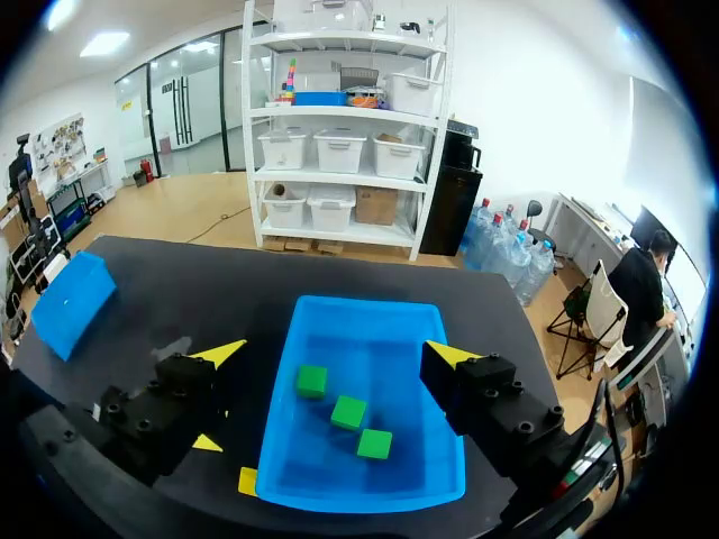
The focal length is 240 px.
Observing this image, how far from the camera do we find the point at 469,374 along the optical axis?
6.8 centimetres

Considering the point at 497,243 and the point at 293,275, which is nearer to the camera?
the point at 293,275

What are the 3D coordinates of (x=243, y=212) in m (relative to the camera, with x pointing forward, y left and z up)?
(2.077, 0.964, 0.467)

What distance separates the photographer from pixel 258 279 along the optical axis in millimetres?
395

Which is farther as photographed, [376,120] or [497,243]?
[376,120]

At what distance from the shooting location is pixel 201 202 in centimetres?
224.7

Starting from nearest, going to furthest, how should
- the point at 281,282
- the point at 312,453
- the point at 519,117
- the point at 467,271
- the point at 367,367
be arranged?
the point at 312,453 → the point at 367,367 → the point at 281,282 → the point at 467,271 → the point at 519,117

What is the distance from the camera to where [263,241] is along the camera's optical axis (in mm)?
1687

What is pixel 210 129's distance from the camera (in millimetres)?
2628

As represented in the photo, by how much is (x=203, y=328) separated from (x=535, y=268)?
1626 millimetres

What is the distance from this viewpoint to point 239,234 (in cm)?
180.7

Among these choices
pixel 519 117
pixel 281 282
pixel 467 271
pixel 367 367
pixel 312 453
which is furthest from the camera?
pixel 519 117

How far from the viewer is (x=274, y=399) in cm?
17.6

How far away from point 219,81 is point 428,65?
2.679 metres

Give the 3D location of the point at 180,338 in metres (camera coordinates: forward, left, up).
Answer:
(0.280, 0.247, -0.115)

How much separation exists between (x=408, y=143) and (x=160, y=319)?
4.508 ft

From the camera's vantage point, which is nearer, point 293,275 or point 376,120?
point 293,275

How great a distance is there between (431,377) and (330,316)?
0.196 metres

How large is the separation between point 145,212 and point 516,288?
372.1cm

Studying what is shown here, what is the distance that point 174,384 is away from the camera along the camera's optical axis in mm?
59

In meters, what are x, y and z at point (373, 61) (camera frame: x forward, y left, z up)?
(1.211, -0.200, 1.408)

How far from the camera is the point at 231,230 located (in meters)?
1.839

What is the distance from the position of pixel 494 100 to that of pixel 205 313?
2.036m
